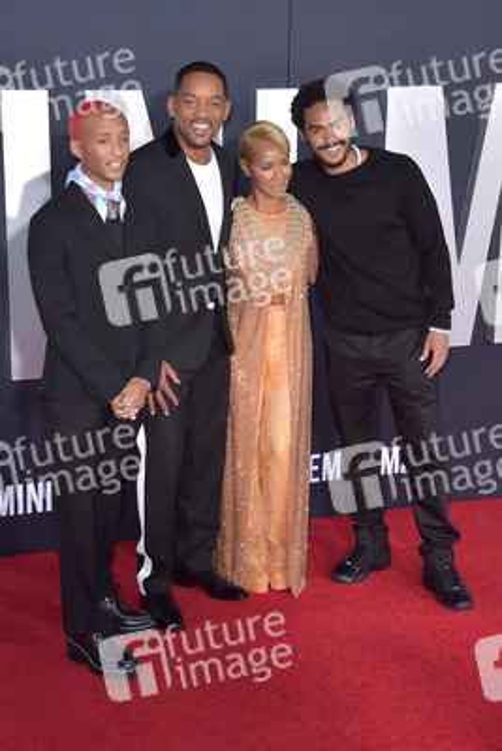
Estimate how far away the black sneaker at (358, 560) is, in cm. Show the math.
Edge pixels: (335, 566), (389, 565)
Real size across the view ≈ 20.6 cm
Size in the image = √((389 - 335)² + (566 - 565)²) = 54 px
Focal length ≈ 1170 px
Distance = focal length × real size / size in the image = 1170 × 20.6 / 54 = 446.3 cm
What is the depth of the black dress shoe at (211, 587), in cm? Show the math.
Edge pixels: (175, 570), (247, 597)
Real size across the view ≈ 28.3 cm
Size in the image = √((247 - 175)² + (597 - 570)²) = 77 px
Distance = focal length × real size / size in the image = 1170 × 28.3 / 77 = 430.0 cm
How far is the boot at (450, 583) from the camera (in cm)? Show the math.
Edge pixels: (433, 550), (457, 611)
Real size across the view ≈ 23.9 cm
Size in the image = √((457 - 433)² + (611 - 550)²) = 66 px
Distance = focal length × real size / size in the image = 1170 × 23.9 / 66 = 423.7 cm
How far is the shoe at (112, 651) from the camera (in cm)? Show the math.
Edge pixels: (68, 655), (136, 660)
Real size across the view ≈ 21.9 cm
Size in the image = √((136 - 68)² + (660 - 655)²) = 68 px
Distance = focal length × real size / size in the image = 1170 × 21.9 / 68 = 376.8 cm
